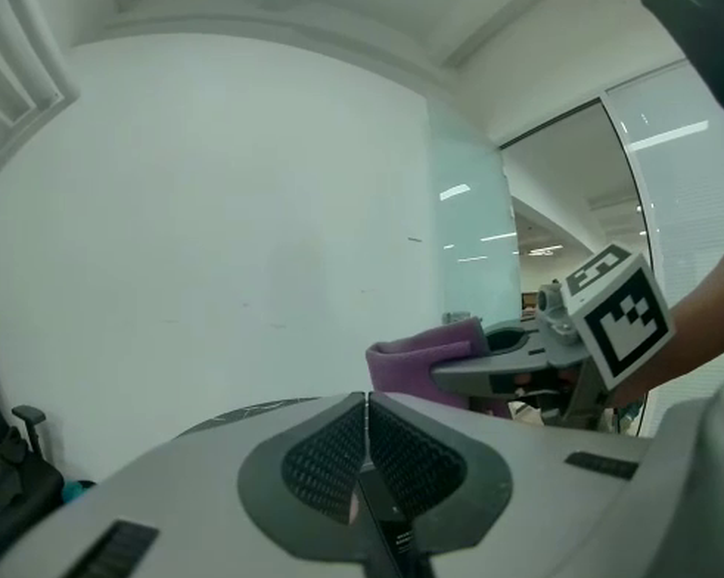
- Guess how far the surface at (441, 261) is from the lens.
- Close to 108.5 cm.
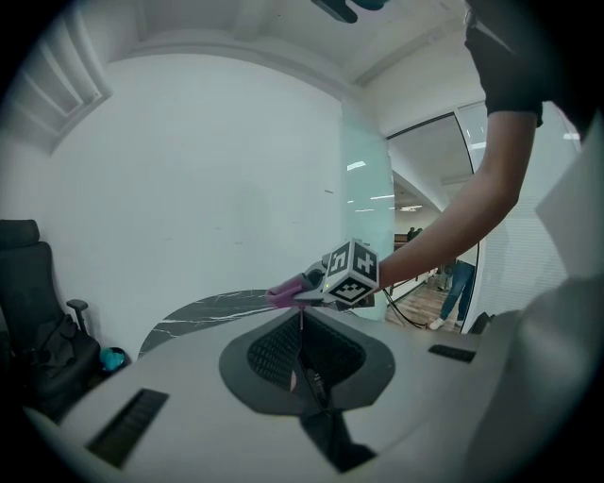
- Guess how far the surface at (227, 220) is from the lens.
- Close to 74.5 cm.
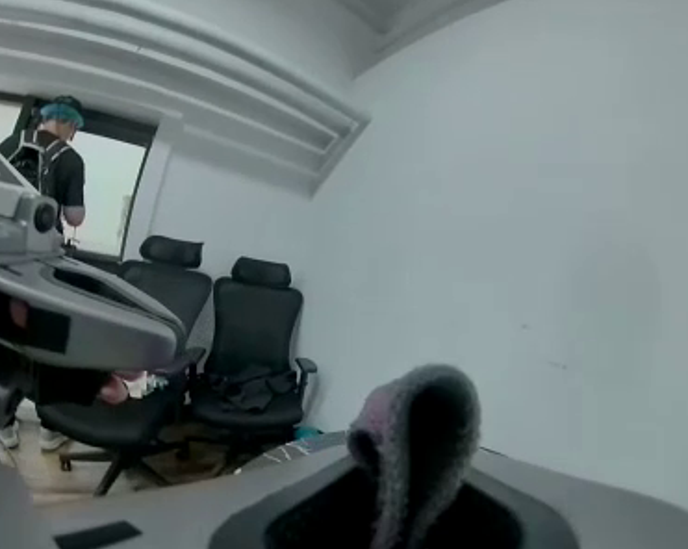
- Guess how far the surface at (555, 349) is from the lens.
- Close to 57.1 cm.
